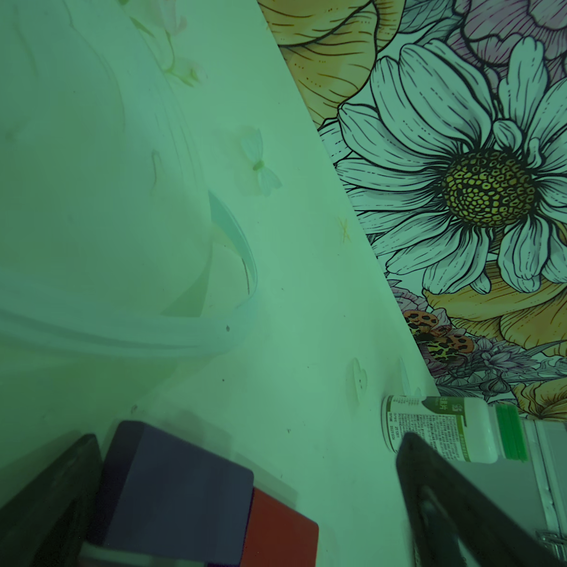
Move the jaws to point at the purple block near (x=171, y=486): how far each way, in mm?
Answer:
The sideways and vertical offset from the gripper's axis to the purple block near (x=171, y=486) is 25 millimeters to the left and 13 millimeters down.
